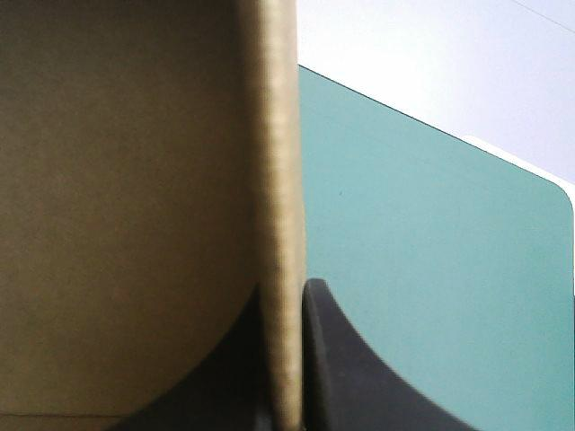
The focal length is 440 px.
From the look of it, point (177, 411) is 6.3 centimetres from the camera.
Along the camera's viewing axis, point (506, 416) is 44.0 centimetres out.
From the camera's viewpoint, the farther of point (337, 230) and point (402, 74) is point (402, 74).
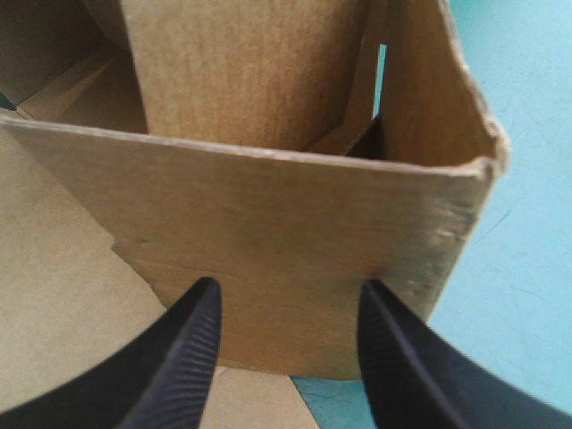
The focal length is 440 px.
From the look of it, point (396, 237) is 10.5 centimetres from the camera.
Along the camera's viewing axis, point (312, 273) is 13.1 centimetres out.
From the camera's viewpoint, the farther of point (58, 88) and point (425, 218) is point (58, 88).
